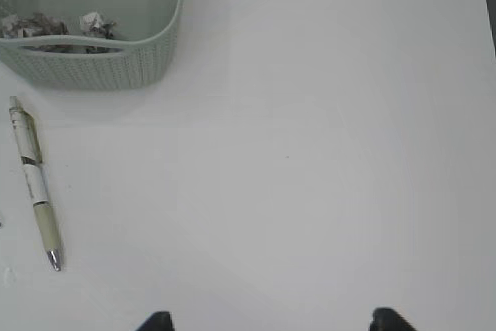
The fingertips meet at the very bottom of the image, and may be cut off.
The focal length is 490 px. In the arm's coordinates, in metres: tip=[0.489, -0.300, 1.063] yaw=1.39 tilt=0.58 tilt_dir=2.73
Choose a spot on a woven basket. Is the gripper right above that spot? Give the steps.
Woven basket: at (93, 62)
Spot straight below the gripper: (214, 298)
Error right in the image ≈ -0.090 m
Error up in the image ≈ 0.173 m
Image right, in the arm's axes = (cos(yaw), sin(yaw)) = (cos(1.39), sin(1.39)) = (0.180, 0.984)
Image up, in the arm's axes = (-sin(yaw), cos(yaw)) = (-0.984, 0.180)
Move = error right × image right + error up × image up = -0.090 × (0.180, 0.984) + 0.173 × (-0.984, 0.180) = (-0.186, -0.057) m
Goal = tip + move = (0.489, -0.300) + (-0.186, -0.057) = (0.303, -0.357) m
Distance to move = √((-0.186)² + (-0.057)²) = 0.195 m
Lined up (within 0.02 m)? 0.195 ≥ 0.02, so no
